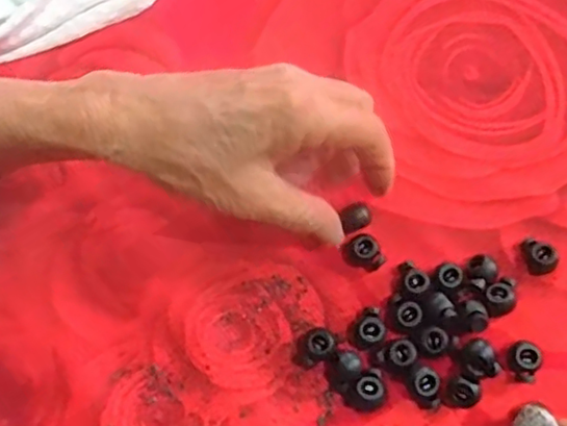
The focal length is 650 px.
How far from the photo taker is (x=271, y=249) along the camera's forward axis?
33.5 cm

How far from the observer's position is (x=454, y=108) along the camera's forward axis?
0.350 metres

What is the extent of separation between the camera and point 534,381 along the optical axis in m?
0.299

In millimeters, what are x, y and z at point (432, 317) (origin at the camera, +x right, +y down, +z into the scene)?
(71, 49, 306)

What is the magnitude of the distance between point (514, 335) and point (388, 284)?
0.213ft

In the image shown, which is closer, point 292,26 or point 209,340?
point 209,340

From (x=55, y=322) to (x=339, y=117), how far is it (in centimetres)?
17.4

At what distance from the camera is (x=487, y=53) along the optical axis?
357mm

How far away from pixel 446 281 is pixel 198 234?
0.128 metres

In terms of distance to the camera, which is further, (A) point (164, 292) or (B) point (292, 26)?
(B) point (292, 26)

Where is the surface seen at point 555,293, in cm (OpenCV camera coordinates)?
(13.4, 4.0, 31.5)

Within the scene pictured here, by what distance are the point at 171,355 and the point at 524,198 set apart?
196mm

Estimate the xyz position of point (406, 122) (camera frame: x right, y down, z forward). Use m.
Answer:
(0.067, -0.049, 0.349)

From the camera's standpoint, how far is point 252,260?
1.098 ft

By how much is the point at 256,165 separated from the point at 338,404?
0.122 m

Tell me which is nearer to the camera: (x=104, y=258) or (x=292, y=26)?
(x=104, y=258)

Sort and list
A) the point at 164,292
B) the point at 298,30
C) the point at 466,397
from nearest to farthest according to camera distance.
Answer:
the point at 466,397, the point at 164,292, the point at 298,30

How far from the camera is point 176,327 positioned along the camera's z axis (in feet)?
1.057

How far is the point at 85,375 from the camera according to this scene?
0.319m

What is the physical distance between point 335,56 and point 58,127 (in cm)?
16.5

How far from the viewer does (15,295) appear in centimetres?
33.4

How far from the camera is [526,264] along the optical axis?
12.64 inches

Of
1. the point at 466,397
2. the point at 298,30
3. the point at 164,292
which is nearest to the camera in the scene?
the point at 466,397
